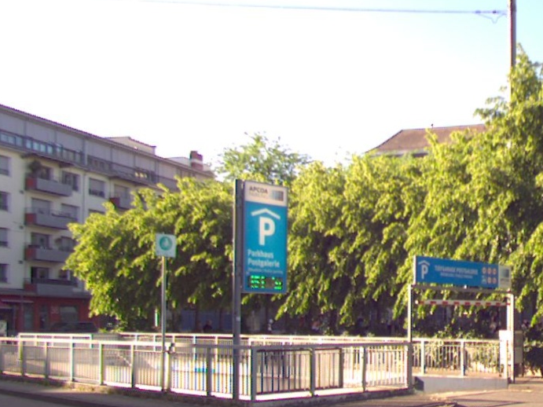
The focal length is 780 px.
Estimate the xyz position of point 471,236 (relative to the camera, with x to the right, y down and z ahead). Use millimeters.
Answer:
(5644, 855, 21788)

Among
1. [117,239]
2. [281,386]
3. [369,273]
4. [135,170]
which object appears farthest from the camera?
[135,170]

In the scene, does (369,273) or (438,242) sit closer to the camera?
(438,242)

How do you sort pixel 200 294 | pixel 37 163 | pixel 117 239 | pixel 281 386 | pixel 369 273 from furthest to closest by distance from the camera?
pixel 37 163 → pixel 117 239 → pixel 200 294 → pixel 369 273 → pixel 281 386

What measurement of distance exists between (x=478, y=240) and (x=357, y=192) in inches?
320

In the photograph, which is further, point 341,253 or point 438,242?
point 341,253

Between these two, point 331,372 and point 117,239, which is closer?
point 331,372

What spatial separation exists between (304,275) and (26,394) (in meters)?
12.9

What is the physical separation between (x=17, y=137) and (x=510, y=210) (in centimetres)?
5766

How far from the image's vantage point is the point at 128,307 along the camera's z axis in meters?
37.2

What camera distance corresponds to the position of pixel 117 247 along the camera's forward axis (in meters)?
37.2

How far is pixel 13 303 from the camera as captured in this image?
66943mm

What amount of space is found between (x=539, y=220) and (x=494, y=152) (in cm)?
365

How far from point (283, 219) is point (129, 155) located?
6854 centimetres

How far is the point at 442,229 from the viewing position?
72.5 ft

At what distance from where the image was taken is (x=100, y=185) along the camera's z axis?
260 feet

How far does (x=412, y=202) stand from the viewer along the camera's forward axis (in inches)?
990

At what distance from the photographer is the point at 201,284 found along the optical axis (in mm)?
34577

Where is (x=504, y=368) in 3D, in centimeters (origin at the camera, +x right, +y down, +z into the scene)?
(649, 444, 2103)

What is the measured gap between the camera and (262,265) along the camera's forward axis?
1480 centimetres

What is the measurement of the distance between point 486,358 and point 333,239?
892 cm

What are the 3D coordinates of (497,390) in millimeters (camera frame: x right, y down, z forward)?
(5496, 4441, 18382)

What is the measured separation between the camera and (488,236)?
65.9 ft
